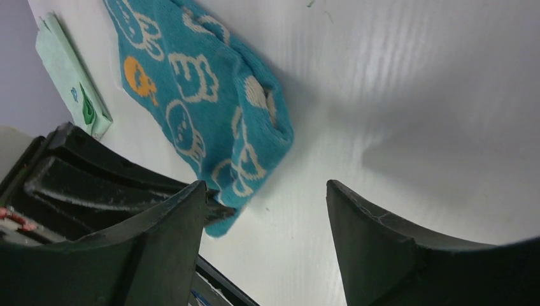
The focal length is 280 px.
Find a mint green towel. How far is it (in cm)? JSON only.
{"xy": [67, 64], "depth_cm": 42.0}
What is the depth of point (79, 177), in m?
0.160
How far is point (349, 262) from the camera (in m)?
0.107
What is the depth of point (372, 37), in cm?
12.7
